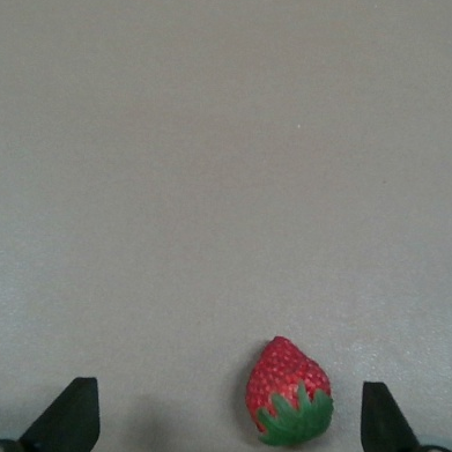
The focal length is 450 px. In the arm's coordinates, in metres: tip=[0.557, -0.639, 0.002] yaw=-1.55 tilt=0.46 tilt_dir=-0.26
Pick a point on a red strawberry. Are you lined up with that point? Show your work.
Red strawberry: at (287, 391)
Spot straight below the gripper: (229, 406)
Offset right in the picture ~ 0.018 m
Offset up in the picture ~ 0.005 m
Picture right, in the arm's axes = (cos(yaw), sin(yaw)) = (cos(-1.55), sin(-1.55)) = (0.021, -1.000)
Picture up, in the arm's axes = (-sin(yaw), cos(yaw)) = (1.000, 0.021)
Move = offset right * picture right + offset up * picture up = 0.018 * (0.021, -1.000) + 0.005 * (1.000, 0.021) = (0.005, -0.018) m
Target = tip + move = (0.557, -0.639) + (0.005, -0.018) = (0.562, -0.657) m
Distance to move = sqrt(0.005**2 + (-0.018)**2) = 0.019 m
Lined up (within 0.02 m)? 0.019 < 0.02, so yes
